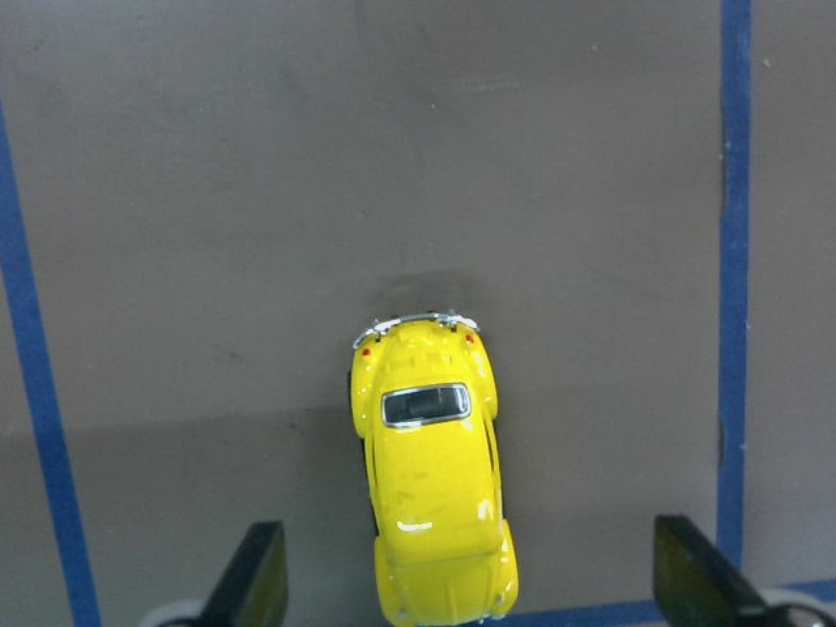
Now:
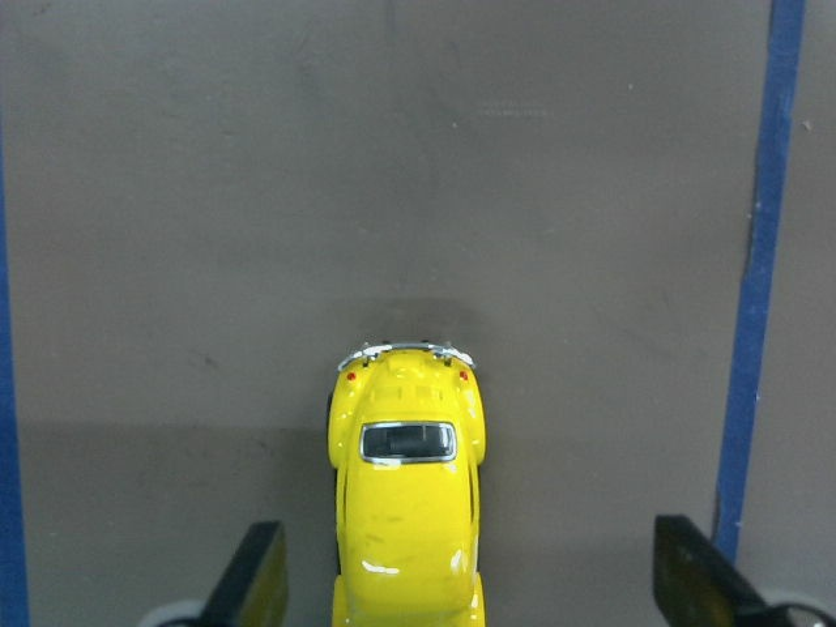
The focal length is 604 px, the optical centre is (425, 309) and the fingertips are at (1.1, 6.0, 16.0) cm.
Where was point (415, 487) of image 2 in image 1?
[437, 444]
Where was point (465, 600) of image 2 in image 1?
[495, 544]
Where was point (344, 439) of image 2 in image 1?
[366, 410]
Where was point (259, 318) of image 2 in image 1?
[274, 309]
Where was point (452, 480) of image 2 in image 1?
[470, 434]
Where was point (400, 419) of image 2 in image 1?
[416, 385]
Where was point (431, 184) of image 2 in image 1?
[418, 165]
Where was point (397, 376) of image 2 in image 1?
[408, 347]
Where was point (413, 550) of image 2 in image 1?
[442, 501]
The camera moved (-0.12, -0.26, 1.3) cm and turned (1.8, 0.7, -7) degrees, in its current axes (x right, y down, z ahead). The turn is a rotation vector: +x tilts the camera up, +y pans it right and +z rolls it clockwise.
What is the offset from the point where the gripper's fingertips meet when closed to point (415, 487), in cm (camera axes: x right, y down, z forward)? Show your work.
Same point in image 1: (437, 444)
Lens distortion: small
Without the rotation = (437, 444) rotated by (-1.8, -0.7, 7) degrees = (412, 464)
Shift in y = 464 − 487 = -23 px
Pixels from centre = 464 − 309 = 155 px
Depth = (focal length × move down − pixels from centre × move ahead) ÷ shift = (604 × (-0.26) − 155 × 1.3) ÷ (-23) = (-157.04 − 201.5) ÷ (-23) = -358.54 ÷ (-23) = 15.6 cm
Right of the camera = (x − centre x) × depth ÷ focal length = (415 − 425) × 15.6 ÷ 604 = -0.3 cm
Down from the camera = (y − centre y) × depth ÷ focal length = (487 − 309) × 15.6 ÷ 604 = 4.6 cm
From the fingertips = (right, down, depth) − fingertips = (-0.3, 4.6, 15.6) − (1.1, 6.0, 16.0) = (-1.4, -1.4, -0.4) cm
Between the fingers? maybe
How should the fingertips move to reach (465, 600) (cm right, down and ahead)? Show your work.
Same point in image 1: (495, 544)
Lens distortion: small
Without the rotation = (495, 544) rotated by (-1.8, -0.7, 7) degrees = (458, 572)
Shift in y = 572 − 600 = -28 px
Pixels from centre = 572 − 309 = 263 px
Depth = (focal length × move down − pixels from centre × move ahead) ÷ shift = (604 × (-0.26) − 263 × 1.3) ÷ (-28) = (-157.04 − 341.9) ÷ (-28) = -498.94 ÷ (-28) = 17.8 cm
Right of the camera = (x − centre x) × depth ÷ focal length = (465 − 425) × 17.8 ÷ 604 = 1.2 cm
Down from the camera = (y − centre y) × depth ÷ focal length = (600 − 309) × 17.8 ÷ 604 = 8.6 cm
From the fingertips = (right, down, depth) − fingertips = (1.2, 8.6, 17.8) − (1.1, 6.0, 16.0) = (0.1, 2.6, 1.8) cm
Between the fingers? no
